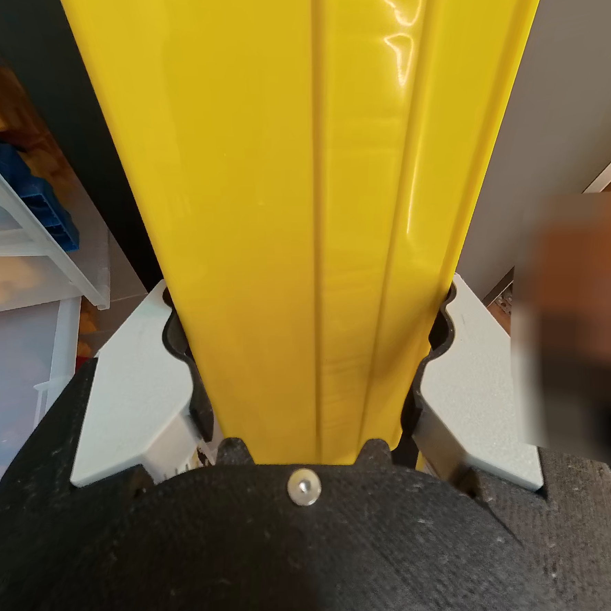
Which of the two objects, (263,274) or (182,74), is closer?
(182,74)

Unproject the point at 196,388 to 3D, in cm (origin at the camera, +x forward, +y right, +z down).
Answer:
(7.4, -2.9, 2.2)

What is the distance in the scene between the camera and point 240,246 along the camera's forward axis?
86 mm

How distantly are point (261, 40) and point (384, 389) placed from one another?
0.14 m

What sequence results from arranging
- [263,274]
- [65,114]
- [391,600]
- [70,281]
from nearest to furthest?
[391,600] → [263,274] → [65,114] → [70,281]

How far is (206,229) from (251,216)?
0.01m

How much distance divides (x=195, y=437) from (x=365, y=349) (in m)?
0.07

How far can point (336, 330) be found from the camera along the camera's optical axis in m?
0.11

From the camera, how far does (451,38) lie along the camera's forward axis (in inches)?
2.55

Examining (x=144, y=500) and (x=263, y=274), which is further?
(x=263, y=274)

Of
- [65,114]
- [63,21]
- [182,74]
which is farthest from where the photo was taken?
[65,114]

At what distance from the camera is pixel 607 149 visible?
410 mm

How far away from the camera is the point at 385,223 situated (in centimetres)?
9.0

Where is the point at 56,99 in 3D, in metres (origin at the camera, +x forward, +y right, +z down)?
(0.157, -0.143, -0.119)

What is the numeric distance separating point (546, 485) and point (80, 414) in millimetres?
102

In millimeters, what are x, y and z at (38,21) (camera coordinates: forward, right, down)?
(133, -131, -139)

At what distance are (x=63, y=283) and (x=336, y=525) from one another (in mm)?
354

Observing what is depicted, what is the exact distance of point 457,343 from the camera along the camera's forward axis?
88mm

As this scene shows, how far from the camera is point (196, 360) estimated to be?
0.11 metres

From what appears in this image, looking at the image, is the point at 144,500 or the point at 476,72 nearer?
the point at 144,500

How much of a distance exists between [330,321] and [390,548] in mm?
71

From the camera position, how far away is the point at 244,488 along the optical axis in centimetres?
5.1

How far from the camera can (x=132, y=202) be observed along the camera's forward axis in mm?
217
